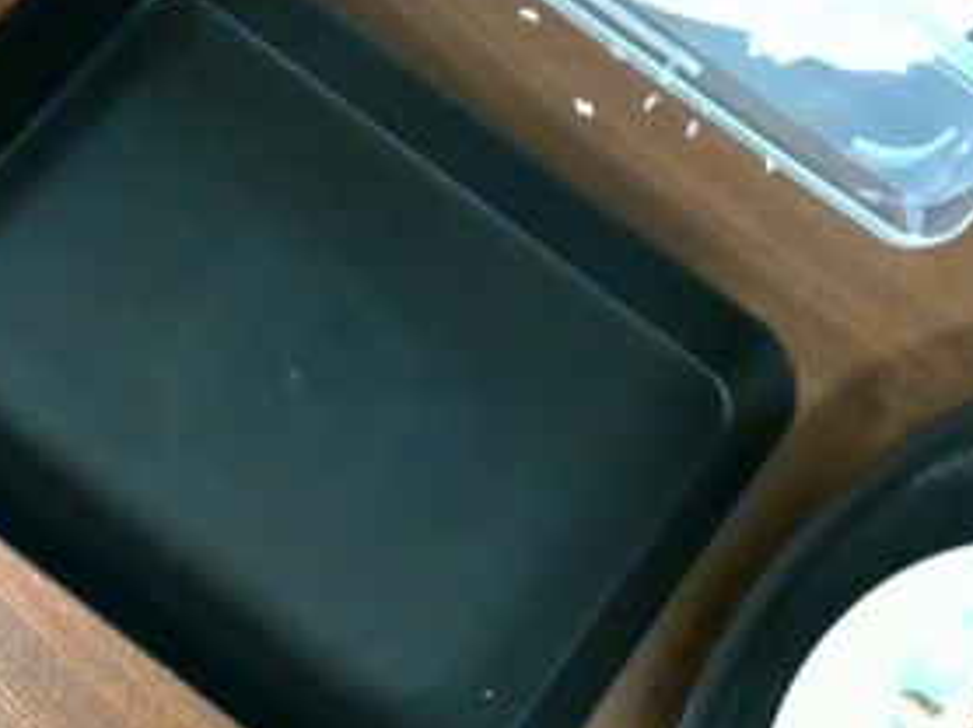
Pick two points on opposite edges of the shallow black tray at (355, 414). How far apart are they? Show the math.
Actual span: about 19.8 cm
Edges: (92, 608), (470, 117)
Apparent span = sqrt((470 - 92)^2 + (608 - 117)^2) = 620 px
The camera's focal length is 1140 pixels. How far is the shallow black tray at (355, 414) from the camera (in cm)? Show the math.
Distance from the camera = focal length * actual span / apparent span = 1140 * 19.8 / 620 = 36.4 cm
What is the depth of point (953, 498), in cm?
38.2
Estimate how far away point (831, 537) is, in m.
0.365
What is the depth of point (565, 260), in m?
0.389
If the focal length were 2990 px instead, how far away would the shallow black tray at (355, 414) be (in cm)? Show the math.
Distance from the camera = focal length * actual span / apparent span = 2990 * 19.8 / 620 = 95.5 cm
